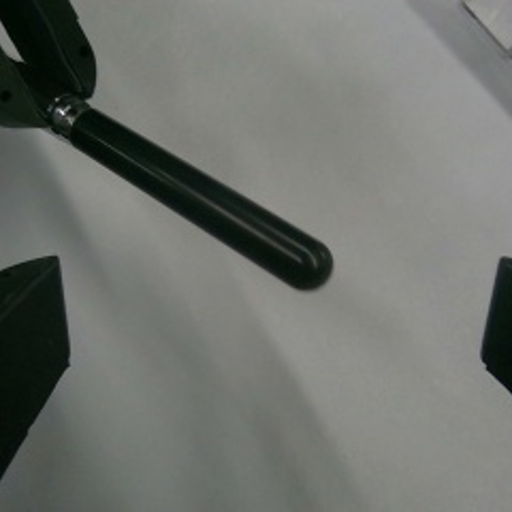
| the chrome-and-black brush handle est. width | 1 centimeter |
